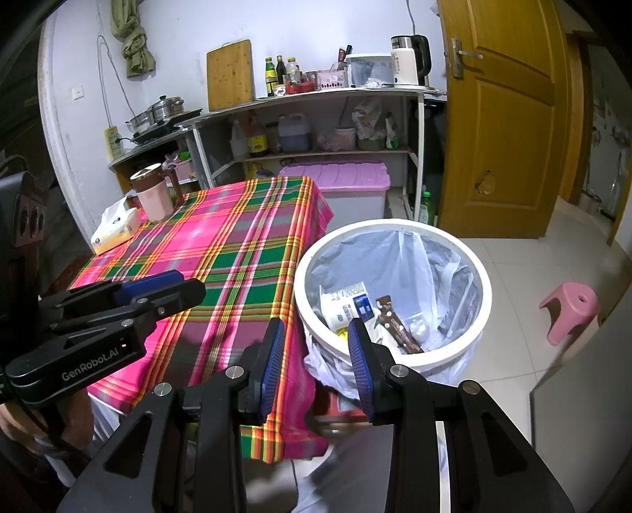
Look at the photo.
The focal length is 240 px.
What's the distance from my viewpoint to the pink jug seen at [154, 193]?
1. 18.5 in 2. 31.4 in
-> 1
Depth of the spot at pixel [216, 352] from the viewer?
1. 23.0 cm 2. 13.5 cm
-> 1
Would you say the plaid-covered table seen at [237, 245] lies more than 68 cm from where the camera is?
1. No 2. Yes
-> 1
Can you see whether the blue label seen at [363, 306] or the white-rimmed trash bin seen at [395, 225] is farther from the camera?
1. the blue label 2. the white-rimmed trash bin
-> 2
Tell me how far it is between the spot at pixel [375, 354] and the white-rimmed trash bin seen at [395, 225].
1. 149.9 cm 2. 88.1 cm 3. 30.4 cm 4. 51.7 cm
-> 3
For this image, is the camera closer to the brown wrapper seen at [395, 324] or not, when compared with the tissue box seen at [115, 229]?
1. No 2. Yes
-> 2
